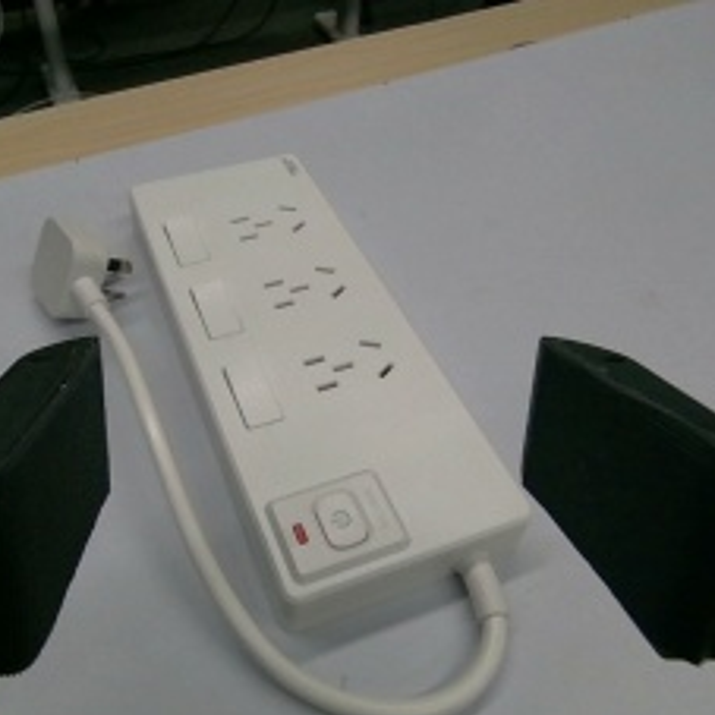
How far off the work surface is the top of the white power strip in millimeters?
27 millimeters
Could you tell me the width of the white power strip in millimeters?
83 millimeters
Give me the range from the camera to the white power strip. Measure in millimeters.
223 millimeters
